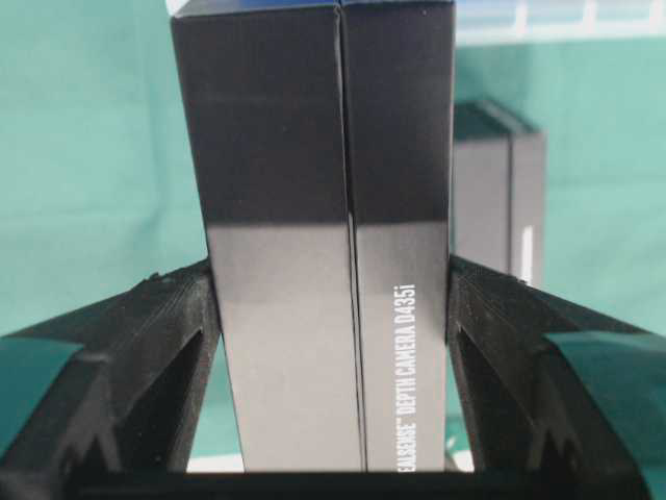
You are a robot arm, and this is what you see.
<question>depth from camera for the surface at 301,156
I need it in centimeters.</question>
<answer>13.5</answer>
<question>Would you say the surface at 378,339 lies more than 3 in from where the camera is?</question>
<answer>Yes.</answer>
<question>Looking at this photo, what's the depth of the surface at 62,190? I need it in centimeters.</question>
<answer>44.7</answer>
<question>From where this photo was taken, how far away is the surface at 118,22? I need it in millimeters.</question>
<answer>408</answer>
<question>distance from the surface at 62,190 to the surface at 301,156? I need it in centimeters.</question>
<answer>35.7</answer>
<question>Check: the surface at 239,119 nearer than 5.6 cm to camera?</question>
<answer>No.</answer>
